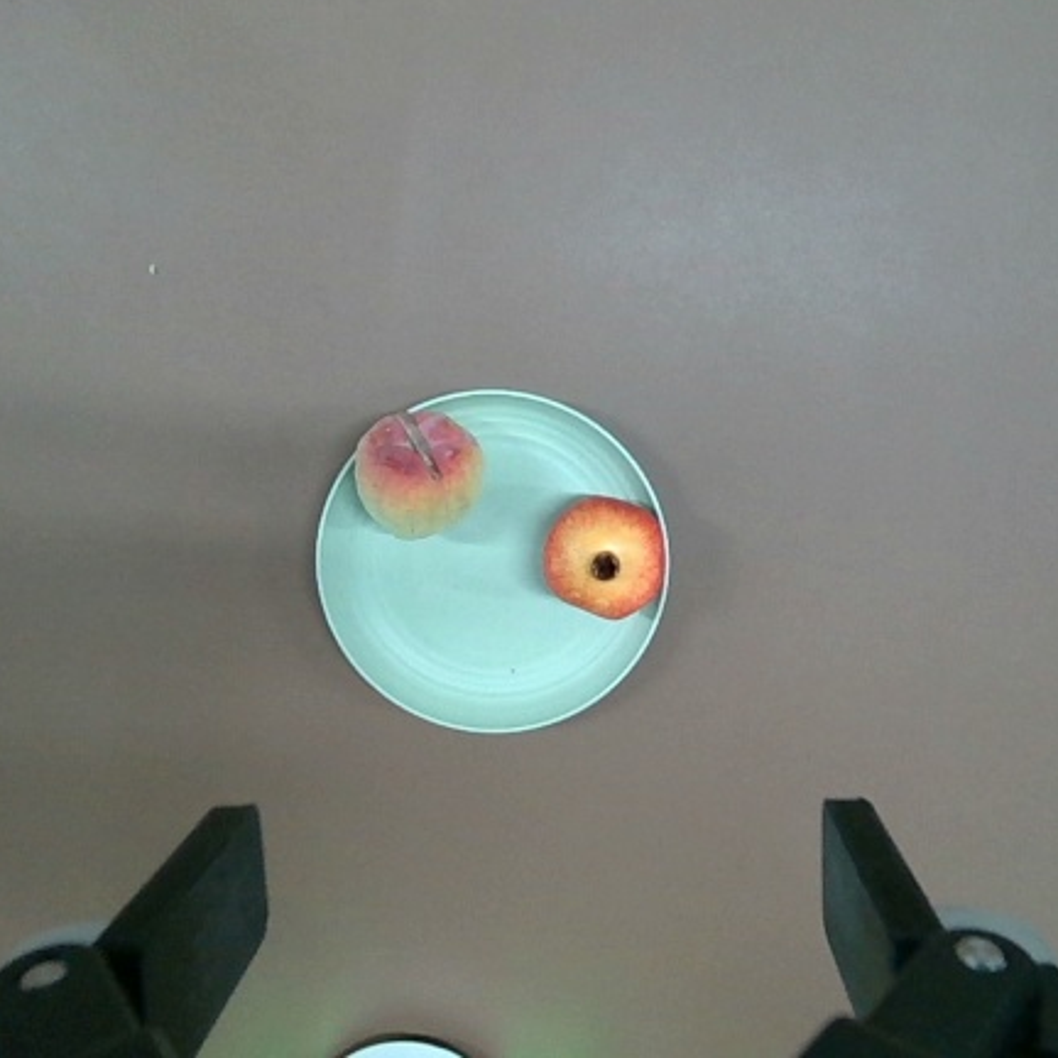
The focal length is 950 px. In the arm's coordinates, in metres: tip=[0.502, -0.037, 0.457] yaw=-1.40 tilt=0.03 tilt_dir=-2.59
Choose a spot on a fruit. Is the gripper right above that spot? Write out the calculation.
Fruit: at (608, 542)
Going straight down, the gripper lands at: (573, 464)
Gap right in the picture ~ 0.021 m
Gap up in the picture ~ -0.040 m
Picture right, in the arm's axes = (cos(yaw), sin(yaw)) = (cos(-1.40), sin(-1.40)) = (0.170, -0.985)
Picture up, in the arm's axes = (-sin(yaw), cos(yaw)) = (0.985, 0.170)
Move = gap right * picture right + gap up * picture up = 0.021 * (0.170, -0.985) + (-0.040) * (0.985, 0.170) = (-0.036, -0.027) m
Goal = tip + move = (0.502, -0.037) + (-0.036, -0.027) = (0.466, -0.064) m
Distance to move = sqrt((-0.036)**2 + (-0.027)**2) = 0.045 m
Lined up (within 0.02 m)? 0.045 >= 0.02, so no
